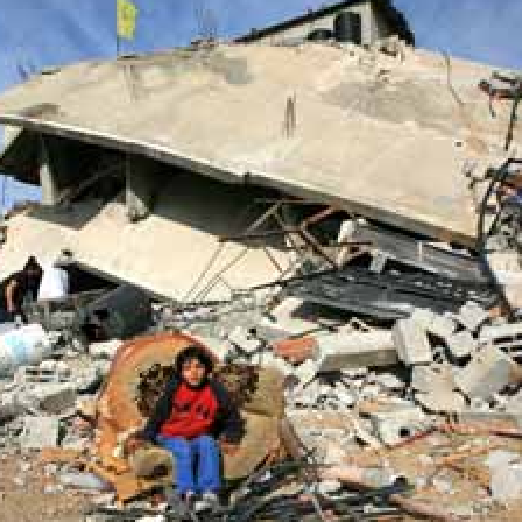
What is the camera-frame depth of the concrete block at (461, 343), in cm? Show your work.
Opposite edges: (445, 344), (477, 344)
Real size across the line of sight ≈ 29.7 cm
Size in the image = 477 - 445 = 32 px
Focal length ≈ 580 px
Distance = focal length × real size / size in the image = 580 × 29.7 / 32 = 538.3 cm
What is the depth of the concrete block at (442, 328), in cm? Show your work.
Opposite edges: (427, 319), (457, 331)
Real size across the line of sight ≈ 31.2 cm
Size in the image = √((457 - 427)² + (331 - 319)²) = 32 px
Distance = focal length × real size / size in the image = 580 × 31.2 / 32 = 565.5 cm
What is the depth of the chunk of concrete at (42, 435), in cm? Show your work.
Opposite edges: (19, 436), (59, 435)
Real size across the line of sight ≈ 32.2 cm
Size in the image = √((59 - 19)² + (436 - 435)²) = 40 px
Distance = focal length × real size / size in the image = 580 × 32.2 / 40 = 466.9 cm
